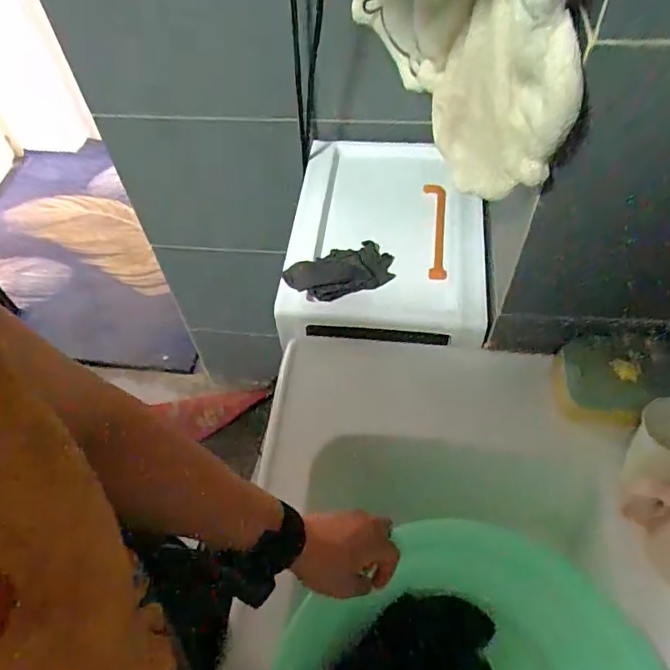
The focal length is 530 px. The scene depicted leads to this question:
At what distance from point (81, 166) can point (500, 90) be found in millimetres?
1954

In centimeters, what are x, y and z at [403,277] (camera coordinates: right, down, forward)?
(8.8, -7.4, 68.6)

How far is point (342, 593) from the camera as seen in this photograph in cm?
48.3

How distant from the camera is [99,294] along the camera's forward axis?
1654mm

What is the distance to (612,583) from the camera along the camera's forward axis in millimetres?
551

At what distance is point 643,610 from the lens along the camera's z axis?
0.535 m

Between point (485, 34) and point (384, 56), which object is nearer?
point (485, 34)

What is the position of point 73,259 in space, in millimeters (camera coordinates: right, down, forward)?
(-843, -242, 1707)

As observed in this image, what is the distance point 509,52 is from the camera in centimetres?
40.6

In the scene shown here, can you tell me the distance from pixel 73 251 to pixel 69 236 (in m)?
0.050

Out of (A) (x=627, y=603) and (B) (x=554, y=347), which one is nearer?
(A) (x=627, y=603)

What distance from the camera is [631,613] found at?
0.540m

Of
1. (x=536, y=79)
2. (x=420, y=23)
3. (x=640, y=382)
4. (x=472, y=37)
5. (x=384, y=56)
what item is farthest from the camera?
(x=384, y=56)

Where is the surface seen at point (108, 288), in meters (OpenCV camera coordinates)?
(-0.716, -0.148, 1.673)

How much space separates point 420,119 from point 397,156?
81mm

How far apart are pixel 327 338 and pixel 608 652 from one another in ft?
1.464

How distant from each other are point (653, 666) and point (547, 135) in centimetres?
51.3

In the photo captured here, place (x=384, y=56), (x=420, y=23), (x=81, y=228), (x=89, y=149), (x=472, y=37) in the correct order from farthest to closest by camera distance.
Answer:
(x=89, y=149) > (x=81, y=228) > (x=384, y=56) > (x=420, y=23) > (x=472, y=37)

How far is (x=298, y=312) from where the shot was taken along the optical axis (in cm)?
65.8

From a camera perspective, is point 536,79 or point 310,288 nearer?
point 536,79

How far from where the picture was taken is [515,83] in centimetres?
41.8

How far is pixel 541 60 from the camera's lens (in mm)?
387

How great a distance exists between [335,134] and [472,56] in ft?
1.481
